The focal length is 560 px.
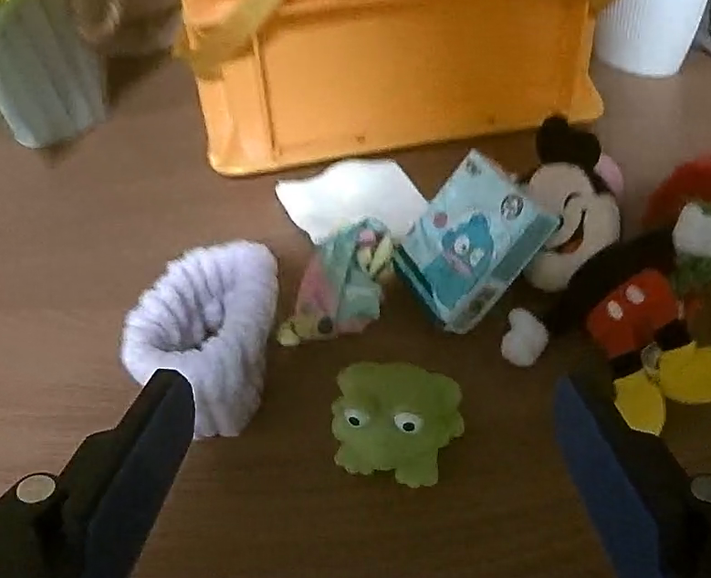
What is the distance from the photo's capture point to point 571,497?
20.8 centimetres

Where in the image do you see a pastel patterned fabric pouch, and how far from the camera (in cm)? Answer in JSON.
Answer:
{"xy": [344, 289], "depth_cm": 24.9}

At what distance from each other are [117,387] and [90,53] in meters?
0.285

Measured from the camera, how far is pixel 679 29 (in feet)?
1.342

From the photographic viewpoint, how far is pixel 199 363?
0.202 meters

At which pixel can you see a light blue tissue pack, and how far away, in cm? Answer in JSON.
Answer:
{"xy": [468, 252], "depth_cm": 24.3}

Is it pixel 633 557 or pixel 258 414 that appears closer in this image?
pixel 633 557

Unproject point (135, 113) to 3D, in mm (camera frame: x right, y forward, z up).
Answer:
(-189, 437, 146)

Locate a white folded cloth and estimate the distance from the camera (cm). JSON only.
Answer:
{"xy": [346, 193], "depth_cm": 33.1}

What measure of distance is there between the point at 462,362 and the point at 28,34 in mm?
371

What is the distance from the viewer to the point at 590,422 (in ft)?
0.308

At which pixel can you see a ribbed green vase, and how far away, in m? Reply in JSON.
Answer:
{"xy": [47, 72], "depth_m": 0.364}

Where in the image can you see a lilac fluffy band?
(206, 329)

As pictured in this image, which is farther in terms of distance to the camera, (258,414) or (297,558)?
(258,414)

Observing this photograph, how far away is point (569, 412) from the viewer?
0.342ft

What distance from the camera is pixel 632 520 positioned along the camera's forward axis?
7.4 cm

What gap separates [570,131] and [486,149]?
4.07 inches

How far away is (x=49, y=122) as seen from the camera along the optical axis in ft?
1.317

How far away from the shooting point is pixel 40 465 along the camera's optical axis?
0.739ft

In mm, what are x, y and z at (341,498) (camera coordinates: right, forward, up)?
(-6, 217, -85)

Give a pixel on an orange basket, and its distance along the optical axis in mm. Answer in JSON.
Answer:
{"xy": [405, 36], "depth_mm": 312}

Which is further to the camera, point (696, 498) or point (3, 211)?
point (3, 211)

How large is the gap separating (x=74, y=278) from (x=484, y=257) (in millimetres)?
235
